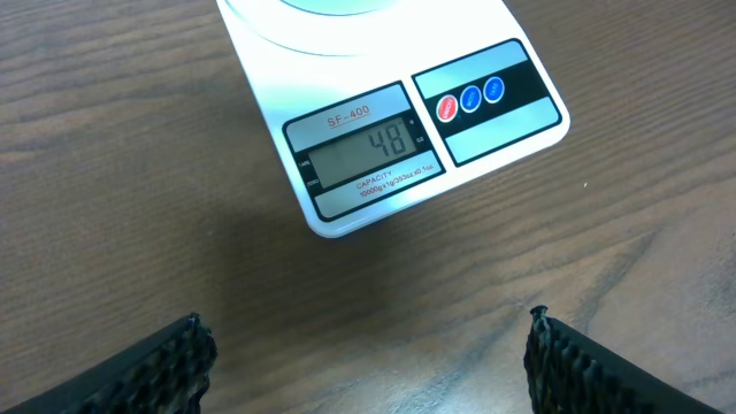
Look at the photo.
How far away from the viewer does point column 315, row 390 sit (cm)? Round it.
17 cm

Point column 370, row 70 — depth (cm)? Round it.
20 cm

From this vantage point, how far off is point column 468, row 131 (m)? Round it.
0.20 m

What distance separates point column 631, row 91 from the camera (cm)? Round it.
23 cm

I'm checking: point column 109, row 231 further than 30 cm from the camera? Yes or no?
no

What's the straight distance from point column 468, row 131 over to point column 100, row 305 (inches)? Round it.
8 in

